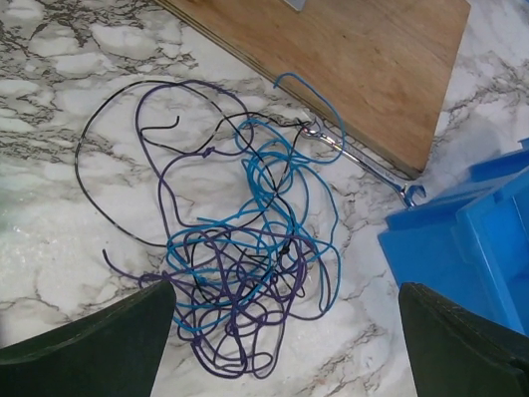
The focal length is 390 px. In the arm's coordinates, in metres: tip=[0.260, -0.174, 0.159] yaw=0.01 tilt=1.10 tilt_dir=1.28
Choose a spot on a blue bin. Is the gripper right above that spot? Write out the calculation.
Blue bin: at (520, 211)
Going straight down, the gripper lands at: (199, 296)
Gap right in the picture ≈ 0.370 m
Gap up in the picture ≈ 0.097 m
Picture right, in the arm's axes = (cos(yaw), sin(yaw)) = (cos(0.01), sin(0.01)) = (1.000, 0.010)
Picture up, in the arm's axes = (-sin(yaw), cos(yaw)) = (-0.010, 1.000)
Move = gap right × picture right + gap up × picture up = 0.370 × (1.000, 0.010) + 0.097 × (-0.010, 1.000) = (0.369, 0.101) m
New position = tip + move = (0.260, -0.174) + (0.369, 0.101) = (0.629, -0.073) m
Distance to move = √(0.369² + 0.101²) = 0.383 m
Lined up (within 0.02 m)? 0.383 ≥ 0.02, so no
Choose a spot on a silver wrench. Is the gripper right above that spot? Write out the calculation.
Silver wrench: at (315, 130)
Going straight down, the gripper lands at: (199, 296)
Gap right in the picture ≈ 0.093 m
Gap up in the picture ≈ 0.140 m
Picture right, in the arm's axes = (cos(yaw), sin(yaw)) = (cos(0.01), sin(0.01)) = (1.000, 0.010)
Picture up, in the arm's axes = (-sin(yaw), cos(yaw)) = (-0.010, 1.000)
Move = gap right × picture right + gap up × picture up = 0.093 × (1.000, 0.010) + 0.140 × (-0.010, 1.000) = (0.092, 0.141) m
New position = tip + move = (0.260, -0.174) + (0.092, 0.141) = (0.352, -0.033) m
Distance to move = √(0.092² + 0.141²) = 0.168 m
Lined up (within 0.02 m)? 0.168 ≥ 0.02, so no
